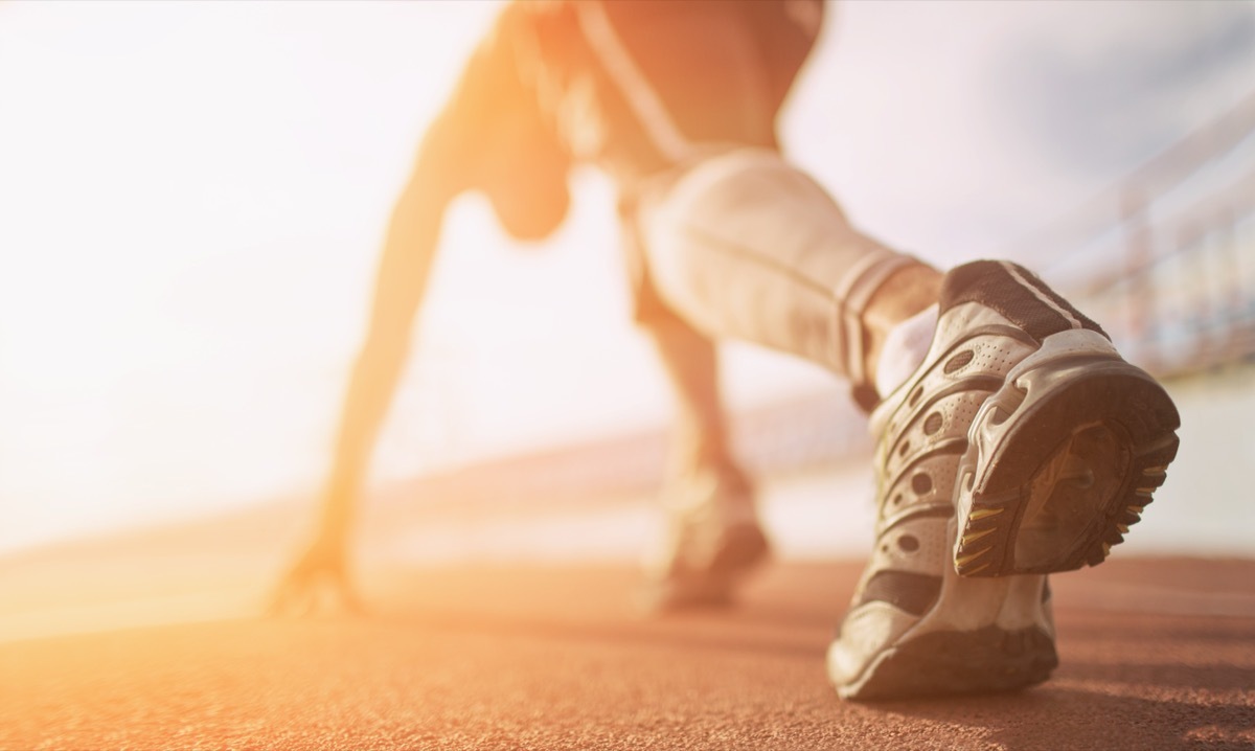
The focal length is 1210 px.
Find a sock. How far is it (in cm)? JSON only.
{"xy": [905, 349], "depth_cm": 60.6}
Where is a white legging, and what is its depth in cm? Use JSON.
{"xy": [763, 256], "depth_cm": 71.4}
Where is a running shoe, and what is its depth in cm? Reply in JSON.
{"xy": [956, 510], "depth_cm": 54.5}
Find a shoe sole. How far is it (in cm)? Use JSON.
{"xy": [1062, 460], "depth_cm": 52.8}
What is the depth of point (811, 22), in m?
1.05
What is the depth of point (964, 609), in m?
0.58
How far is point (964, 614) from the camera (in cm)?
58.2
